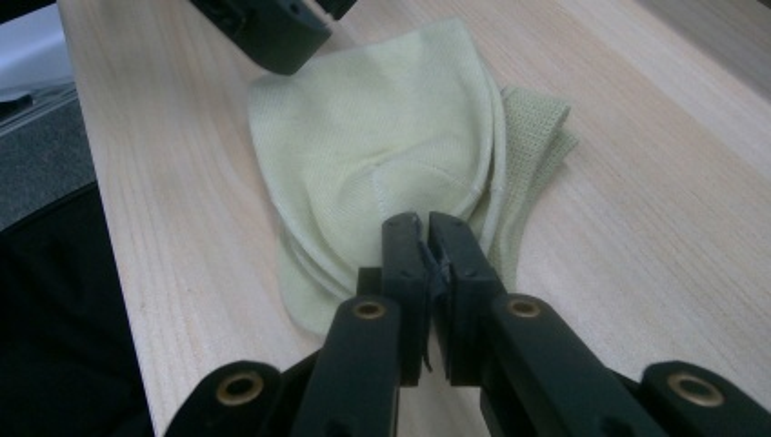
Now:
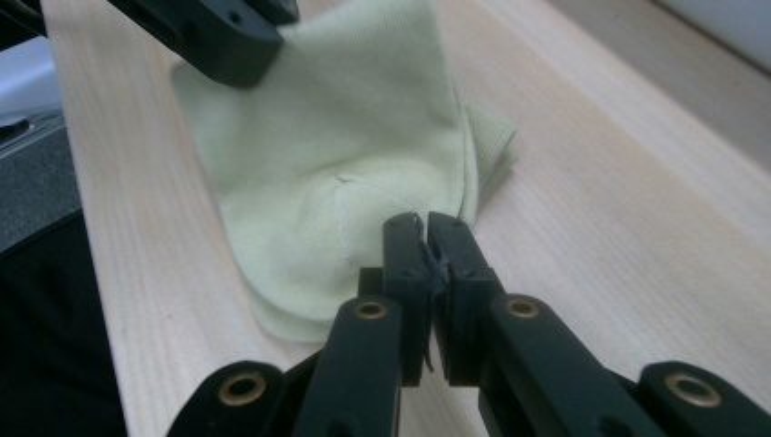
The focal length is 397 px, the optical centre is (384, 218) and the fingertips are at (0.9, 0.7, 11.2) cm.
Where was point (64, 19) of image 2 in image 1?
out of view
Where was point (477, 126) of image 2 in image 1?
[525, 106]
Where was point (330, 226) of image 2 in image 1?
[369, 207]
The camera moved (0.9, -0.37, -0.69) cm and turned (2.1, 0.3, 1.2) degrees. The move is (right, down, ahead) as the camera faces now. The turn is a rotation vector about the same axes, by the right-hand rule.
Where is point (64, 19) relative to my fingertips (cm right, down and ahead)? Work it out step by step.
Same point in image 1: out of view, so can't triangulate
Depth by eye ≈ 21.6 cm
Right of the camera ≈ -17.6 cm
Down from the camera ≈ -10.9 cm
Offset = (right, down, depth) − fingertips = (-17.6, -10.9, 21.6) − (0.9, 0.7, 11.2) = (-18.5, -11.6, 10.4) cm
Between the fingers? no
